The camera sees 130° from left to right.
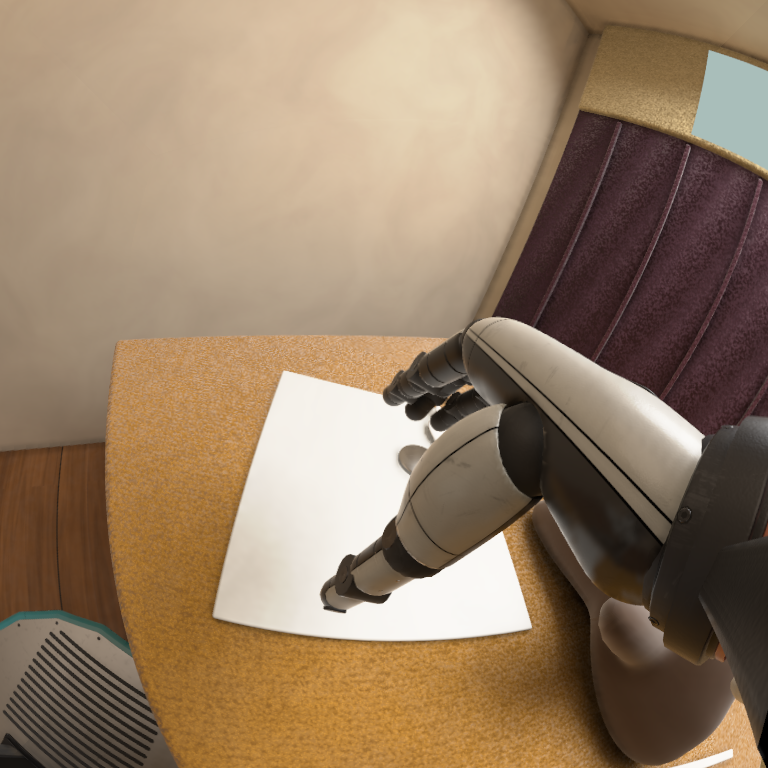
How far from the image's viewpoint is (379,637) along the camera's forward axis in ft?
0.88

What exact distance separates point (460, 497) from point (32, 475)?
60.57 inches

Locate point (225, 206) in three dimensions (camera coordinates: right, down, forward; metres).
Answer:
(-0.488, -0.546, 0.862)

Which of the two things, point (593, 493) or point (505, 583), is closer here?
point (593, 493)

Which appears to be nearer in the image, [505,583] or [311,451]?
[505,583]

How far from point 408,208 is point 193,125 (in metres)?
0.86

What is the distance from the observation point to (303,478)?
412 mm

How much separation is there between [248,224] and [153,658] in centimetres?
109.9

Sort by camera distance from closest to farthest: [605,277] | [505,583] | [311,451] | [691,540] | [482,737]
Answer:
[691,540] → [482,737] → [505,583] → [311,451] → [605,277]

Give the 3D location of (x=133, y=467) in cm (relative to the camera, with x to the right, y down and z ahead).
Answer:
(-30.6, 10.2, 32.5)

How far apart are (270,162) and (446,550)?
3.649 ft

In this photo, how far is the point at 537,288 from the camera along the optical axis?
1.48 metres

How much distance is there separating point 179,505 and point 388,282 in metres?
1.26

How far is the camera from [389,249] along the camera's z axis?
4.281 ft

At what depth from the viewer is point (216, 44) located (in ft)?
1.66

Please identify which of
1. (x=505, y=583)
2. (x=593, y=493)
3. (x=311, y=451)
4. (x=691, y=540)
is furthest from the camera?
(x=311, y=451)

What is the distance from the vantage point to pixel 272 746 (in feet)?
0.49

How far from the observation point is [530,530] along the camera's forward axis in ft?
1.52

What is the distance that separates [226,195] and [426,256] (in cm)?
89.2

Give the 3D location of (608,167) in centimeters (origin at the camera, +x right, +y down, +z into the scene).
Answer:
(102.1, -98.4, 107.4)

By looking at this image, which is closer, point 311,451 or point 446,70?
point 311,451

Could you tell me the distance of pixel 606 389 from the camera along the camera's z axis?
0.264ft

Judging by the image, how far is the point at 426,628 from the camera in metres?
0.29
